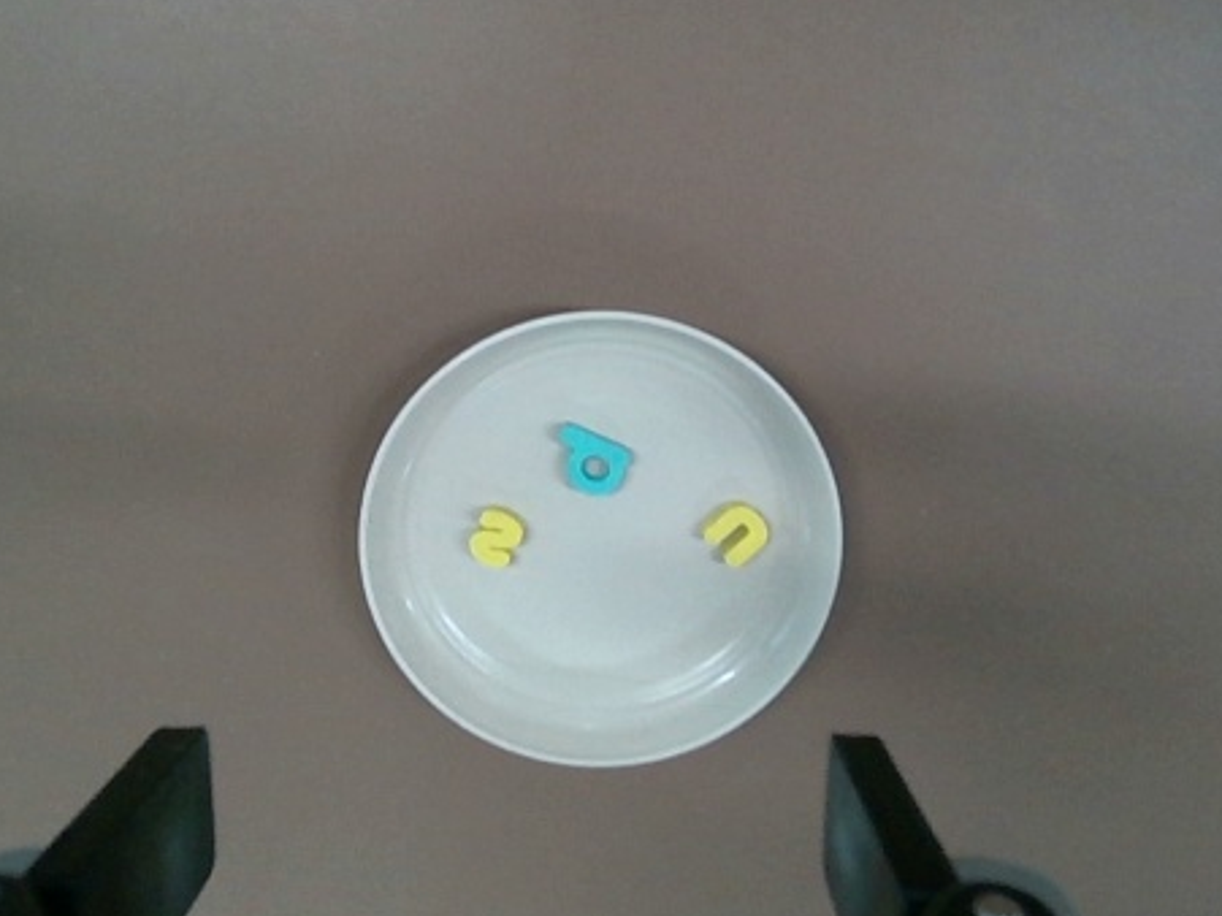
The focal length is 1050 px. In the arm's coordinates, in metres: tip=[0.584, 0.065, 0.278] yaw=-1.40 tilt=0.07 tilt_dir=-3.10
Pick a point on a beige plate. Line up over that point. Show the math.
Beige plate: pixel (592, 657)
Spot straight below the gripper: (570, 395)
Gap right in the picture ≈ 0.008 m
Gap up in the picture ≈ -0.120 m
Picture right, in the arm's axes = (cos(yaw), sin(yaw)) = (cos(-1.40), sin(-1.40)) = (0.170, -0.985)
Picture up, in the arm's axes = (-sin(yaw), cos(yaw)) = (0.985, 0.170)
Move = gap right * picture right + gap up * picture up = 0.008 * (0.170, -0.985) + (-0.120) * (0.985, 0.170) = (-0.117, -0.028) m
Goal = tip + move = (0.584, 0.065) + (-0.117, -0.028) = (0.467, 0.037) m
Distance to move = sqrt((-0.117)^2 + (-0.028)^2) = 0.120 m
Already lined up (within 0.02 m)? 0.120 >= 0.02, so no
